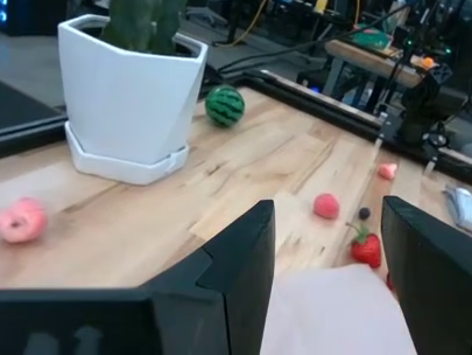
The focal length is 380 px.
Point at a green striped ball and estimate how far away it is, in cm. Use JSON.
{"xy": [224, 99], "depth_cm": 57.2}
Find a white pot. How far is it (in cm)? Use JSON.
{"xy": [131, 91], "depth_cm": 34.4}
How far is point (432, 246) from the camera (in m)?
0.074
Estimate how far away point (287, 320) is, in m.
0.301
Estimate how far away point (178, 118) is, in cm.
38.9
